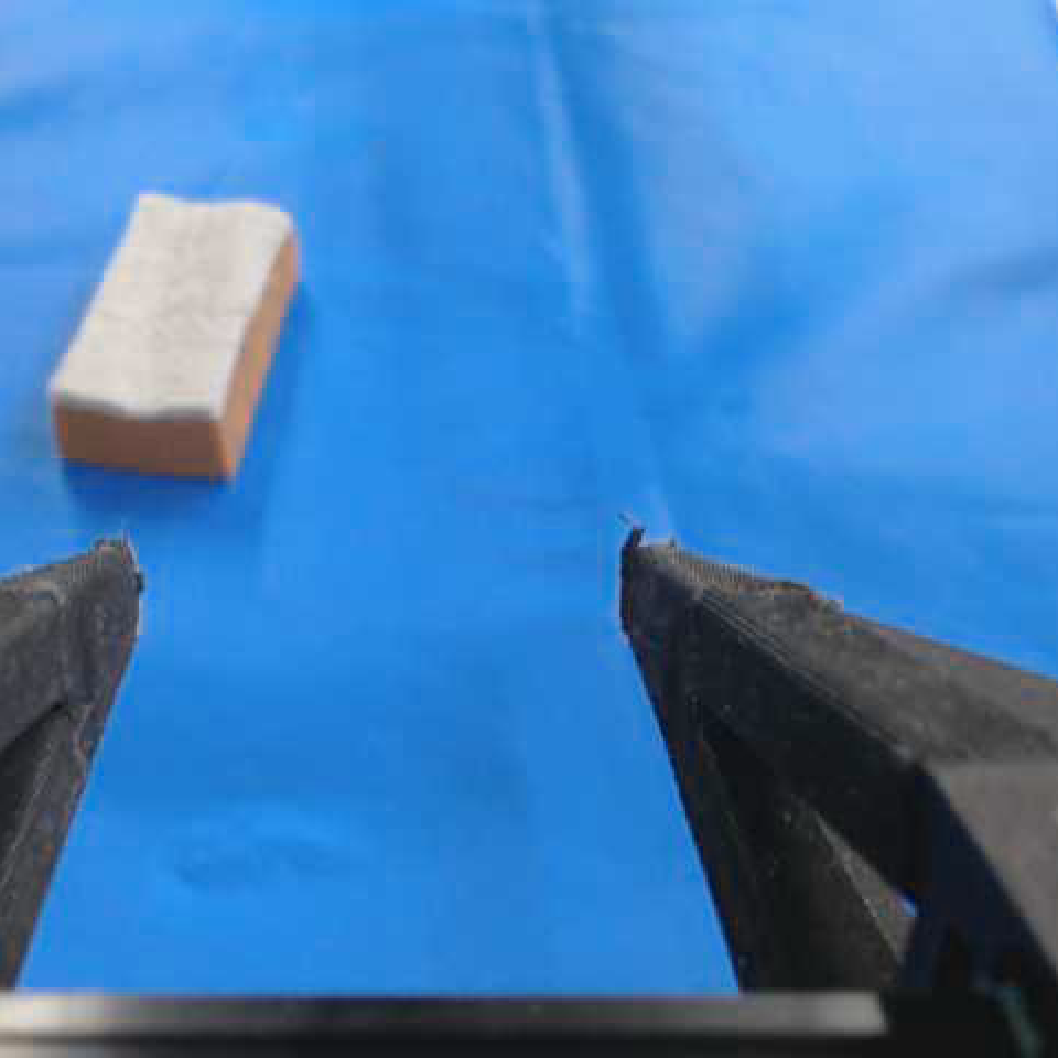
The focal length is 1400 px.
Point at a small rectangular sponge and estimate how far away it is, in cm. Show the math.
Pixel: (177, 329)
Opposite edges: (86, 306), (269, 364)
Size in pixels = √((269 − 86)² + (364 − 306)²) = 192 px
True size ≈ 6.2 cm
Depth = focal length × true size / size in pixels = 1400 × 6.2 / 192 = 45.2 cm
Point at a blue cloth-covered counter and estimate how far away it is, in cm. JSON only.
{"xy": [408, 728], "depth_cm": 37.2}
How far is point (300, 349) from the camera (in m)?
0.48
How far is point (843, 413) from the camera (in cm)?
45.1
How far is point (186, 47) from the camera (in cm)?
62.5
